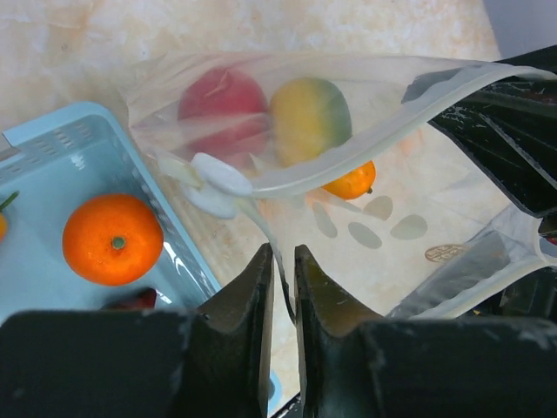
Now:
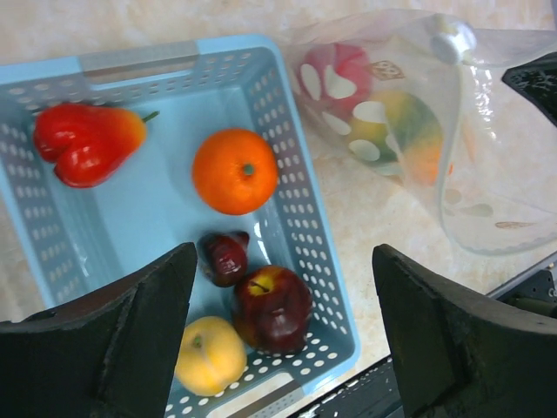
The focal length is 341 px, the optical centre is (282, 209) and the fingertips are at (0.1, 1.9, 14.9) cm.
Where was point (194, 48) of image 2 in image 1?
[5, 142]
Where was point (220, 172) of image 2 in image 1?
[88, 252]
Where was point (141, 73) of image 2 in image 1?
out of view
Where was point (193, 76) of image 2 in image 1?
[32, 155]
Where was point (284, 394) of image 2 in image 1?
out of view
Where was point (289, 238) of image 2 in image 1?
[199, 284]
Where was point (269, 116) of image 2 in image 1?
[134, 173]
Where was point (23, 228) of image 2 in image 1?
out of view
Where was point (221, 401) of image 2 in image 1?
out of view
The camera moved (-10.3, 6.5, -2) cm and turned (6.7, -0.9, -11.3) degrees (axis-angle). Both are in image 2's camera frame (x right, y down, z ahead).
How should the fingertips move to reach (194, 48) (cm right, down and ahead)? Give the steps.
Same point in image 1: (5, 142)
Lens distortion: small
Corrected for the turn = (5, 142) rotated by (-6.7, 0.9, 11.3) degrees = (34, 133)
Parallax in x = 34 − 194 = -160 px
Pixels from centre = 34 − 282 = -248 px
Depth = (focal length × move right − pixels from centre × move ahead) / parallax = (341 × (-10.3) − (-248) × (-2)) / (-160) = (-3512.3 − 496) / (-160) = -4008.3 / (-160) = 25.1 cm
Right of the camera ≈ -6.6 cm
Down from the camera ≈ -12.0 cm
From the fingertips = (right, down, depth) − fingertips = (-6.6, -12.0, 25.1) − (0.1, 1.9, 14.9) = (-6.7, -13.9, 10.2) cm
If I closed now, would that point be between the fingertips? no
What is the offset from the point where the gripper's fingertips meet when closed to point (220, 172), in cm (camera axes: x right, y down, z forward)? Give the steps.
Same point in image 1: (88, 252)
Lens distortion: small
Corrected for the turn = (88, 252) rotated by (-6.7, 0.9, 11.3) degrees = (84, 253)
Parallax in x = 84 − 220 = -136 px
Pixels from centre = 84 − 282 = -198 px
Depth = (focal length × move right − pixels from centre × move ahead) / parallax = (341 × (-10.3) − (-198) × (-2)) / (-136) = (-3512.3 − 396) / (-136) = -3908.3 / (-136) = 28.7 cm
Right of the camera = (x − centre x) × depth / focal length = (220 − 282) × 28.7 / 341 = -5.2 cm
Down from the camera = (y − centre y) × depth / focal length = (172 − 209) × 28.7 / 341 = -3.1 cm
From the fingertips = (right, down, depth) − fingertips = (-5.2, -3.1, 28.7) − (0.1, 1.9, 14.9) = (-5.3, -5.0, 13.8) cm
If I closed now, would that point be between the fingertips? no
